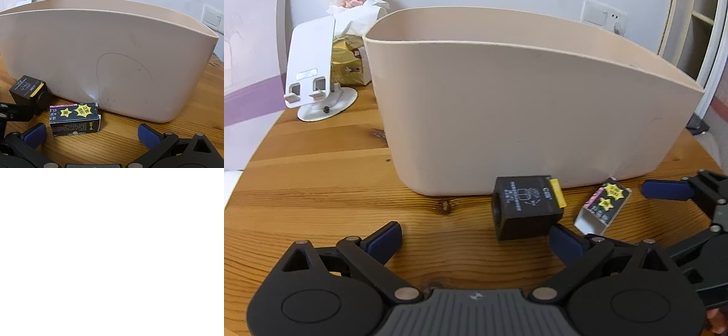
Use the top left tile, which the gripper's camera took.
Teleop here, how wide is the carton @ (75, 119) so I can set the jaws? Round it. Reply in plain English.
The real-world width of the carton @ (75, 119) is close to 0.03 m.
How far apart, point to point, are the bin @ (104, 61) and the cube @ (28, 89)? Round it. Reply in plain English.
As the crow flies, the bin @ (104, 61) to the cube @ (28, 89) is 0.10 m.
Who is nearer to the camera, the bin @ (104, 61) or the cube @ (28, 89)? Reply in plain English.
Depth-wise, of the bin @ (104, 61) and the cube @ (28, 89), the nearer is the bin.
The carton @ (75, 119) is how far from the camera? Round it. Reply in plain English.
The carton @ (75, 119) lies at roughly 0.14 m from the camera.
